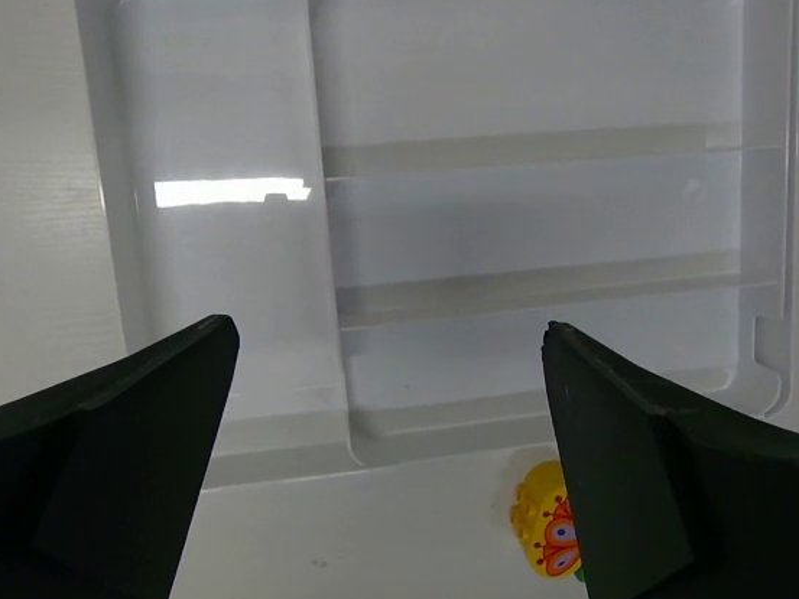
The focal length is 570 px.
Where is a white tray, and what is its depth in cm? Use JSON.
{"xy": [520, 146], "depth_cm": 33.4}
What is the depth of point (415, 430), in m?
0.35
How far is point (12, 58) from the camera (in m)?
0.29
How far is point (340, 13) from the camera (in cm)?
31.1
